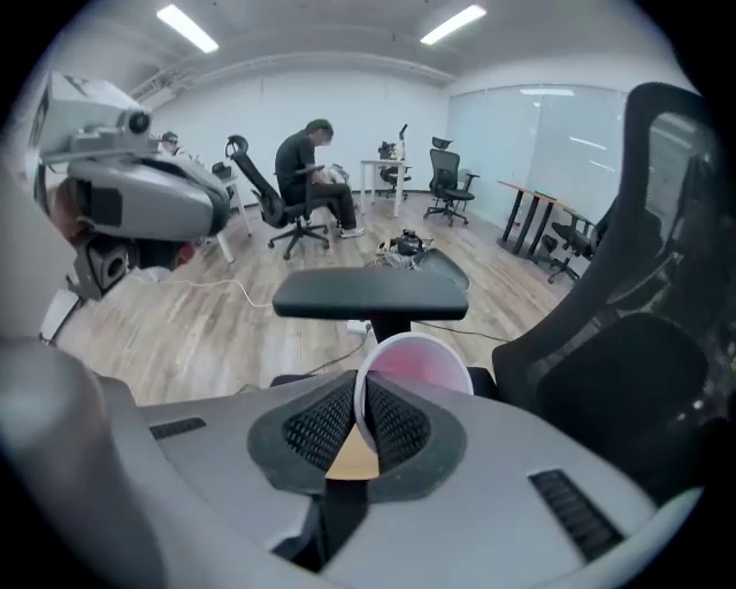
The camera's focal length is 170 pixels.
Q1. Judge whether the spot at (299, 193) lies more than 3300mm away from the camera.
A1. Nope

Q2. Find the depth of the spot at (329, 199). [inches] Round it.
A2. Somewhere near 61in.

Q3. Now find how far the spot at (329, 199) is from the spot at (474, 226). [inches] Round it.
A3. roughly 88in

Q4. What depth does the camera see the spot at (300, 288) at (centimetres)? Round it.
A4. 21cm.

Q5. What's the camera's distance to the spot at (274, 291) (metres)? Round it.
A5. Roughly 1.22m.

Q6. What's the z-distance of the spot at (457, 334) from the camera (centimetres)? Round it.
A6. I'd estimate 94cm.

